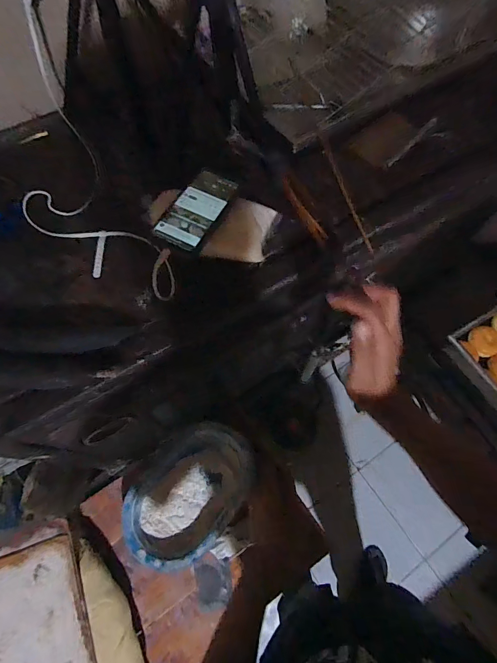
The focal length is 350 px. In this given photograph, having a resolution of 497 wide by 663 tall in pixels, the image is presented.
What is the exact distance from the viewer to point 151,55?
501 mm

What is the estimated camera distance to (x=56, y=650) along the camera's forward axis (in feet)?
2.238

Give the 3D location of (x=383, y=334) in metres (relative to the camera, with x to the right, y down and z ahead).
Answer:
(0.148, 0.003, 0.379)

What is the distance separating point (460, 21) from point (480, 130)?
21.1 centimetres

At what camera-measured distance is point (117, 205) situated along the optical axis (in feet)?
1.934

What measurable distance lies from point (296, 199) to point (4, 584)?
3.097ft

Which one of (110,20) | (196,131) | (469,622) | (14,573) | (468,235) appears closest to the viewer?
(110,20)

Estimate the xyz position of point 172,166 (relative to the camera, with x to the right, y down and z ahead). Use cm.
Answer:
(-12.4, -27.1, 57.1)

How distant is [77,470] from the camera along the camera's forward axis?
1.041m

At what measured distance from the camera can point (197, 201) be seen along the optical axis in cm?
51.6

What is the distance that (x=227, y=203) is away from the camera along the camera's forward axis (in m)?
0.520

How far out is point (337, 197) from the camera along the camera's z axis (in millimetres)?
588

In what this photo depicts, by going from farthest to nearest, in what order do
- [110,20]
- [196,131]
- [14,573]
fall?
[14,573] > [196,131] > [110,20]

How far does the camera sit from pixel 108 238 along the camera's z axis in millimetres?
588

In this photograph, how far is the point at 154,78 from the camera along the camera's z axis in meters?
0.517

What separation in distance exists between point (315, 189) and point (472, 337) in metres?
0.646

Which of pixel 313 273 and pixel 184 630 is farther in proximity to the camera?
pixel 184 630

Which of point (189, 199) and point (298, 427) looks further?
point (298, 427)

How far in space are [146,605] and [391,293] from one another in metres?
0.889

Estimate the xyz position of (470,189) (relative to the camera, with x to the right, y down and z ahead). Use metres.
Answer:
(0.540, -0.345, 0.844)

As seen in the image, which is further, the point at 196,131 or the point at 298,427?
the point at 298,427

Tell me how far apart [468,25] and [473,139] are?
214mm

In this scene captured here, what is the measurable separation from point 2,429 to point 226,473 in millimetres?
578
